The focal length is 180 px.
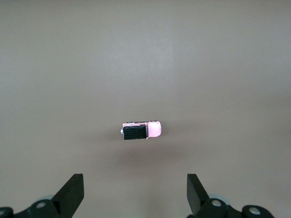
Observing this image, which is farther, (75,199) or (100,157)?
(100,157)

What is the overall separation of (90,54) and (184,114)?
0.367m

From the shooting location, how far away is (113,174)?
2.043 ft

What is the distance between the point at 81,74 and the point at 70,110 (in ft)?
0.418

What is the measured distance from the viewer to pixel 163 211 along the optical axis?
64.2cm

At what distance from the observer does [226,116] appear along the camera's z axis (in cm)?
59.7

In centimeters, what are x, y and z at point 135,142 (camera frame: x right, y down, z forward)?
(-3.9, 11.0, 60.9)

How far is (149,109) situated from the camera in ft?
1.946

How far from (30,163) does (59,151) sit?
0.114 m

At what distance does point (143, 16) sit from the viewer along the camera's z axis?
551 millimetres

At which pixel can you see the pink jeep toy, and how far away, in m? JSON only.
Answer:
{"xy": [142, 131], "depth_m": 0.559}

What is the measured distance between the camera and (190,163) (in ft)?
2.031

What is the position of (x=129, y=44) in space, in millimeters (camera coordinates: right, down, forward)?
(-56, -213, 563)

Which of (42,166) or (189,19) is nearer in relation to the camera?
(189,19)

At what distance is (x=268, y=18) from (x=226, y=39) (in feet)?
0.470

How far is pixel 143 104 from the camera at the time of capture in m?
0.591

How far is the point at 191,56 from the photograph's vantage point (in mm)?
569

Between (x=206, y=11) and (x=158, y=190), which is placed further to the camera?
(x=158, y=190)
